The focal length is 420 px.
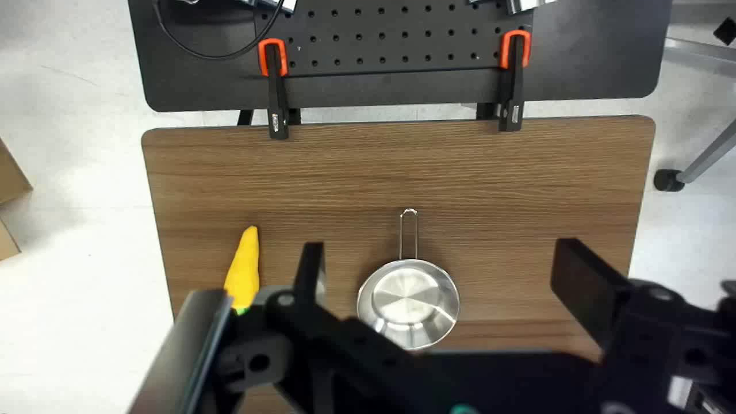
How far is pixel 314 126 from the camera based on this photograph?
1.653ft

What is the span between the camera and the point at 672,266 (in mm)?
1296

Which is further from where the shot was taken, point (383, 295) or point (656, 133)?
point (656, 133)

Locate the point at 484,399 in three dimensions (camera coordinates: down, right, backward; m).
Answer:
(0.034, 0.020, -0.074)

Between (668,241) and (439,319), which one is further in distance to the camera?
(668,241)

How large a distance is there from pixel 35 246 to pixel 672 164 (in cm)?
193.4

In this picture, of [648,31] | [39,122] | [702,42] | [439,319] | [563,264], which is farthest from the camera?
[39,122]

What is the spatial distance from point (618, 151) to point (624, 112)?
2.421 feet

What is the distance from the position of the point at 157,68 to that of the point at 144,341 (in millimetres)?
1264

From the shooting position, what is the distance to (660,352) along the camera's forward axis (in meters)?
0.088

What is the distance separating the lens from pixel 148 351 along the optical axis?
1462 millimetres

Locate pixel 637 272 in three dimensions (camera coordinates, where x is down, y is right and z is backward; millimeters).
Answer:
(198, 832, -1305)

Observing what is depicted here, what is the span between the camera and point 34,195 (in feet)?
4.203

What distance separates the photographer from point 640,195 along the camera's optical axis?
0.529 m

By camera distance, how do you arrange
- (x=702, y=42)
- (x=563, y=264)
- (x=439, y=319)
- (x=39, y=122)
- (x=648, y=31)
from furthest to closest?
(x=39, y=122) → (x=702, y=42) → (x=439, y=319) → (x=648, y=31) → (x=563, y=264)

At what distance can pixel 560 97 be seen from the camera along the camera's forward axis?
49.0cm

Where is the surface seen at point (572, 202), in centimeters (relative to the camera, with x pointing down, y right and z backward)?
(-0.7, 25.8, -53.3)

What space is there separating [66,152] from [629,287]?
1.477 m

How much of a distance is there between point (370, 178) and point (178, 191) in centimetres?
24.3

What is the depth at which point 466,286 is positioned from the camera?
576 mm

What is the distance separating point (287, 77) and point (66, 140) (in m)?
1.081

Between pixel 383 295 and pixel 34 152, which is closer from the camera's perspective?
pixel 383 295

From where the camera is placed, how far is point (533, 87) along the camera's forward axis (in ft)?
1.595
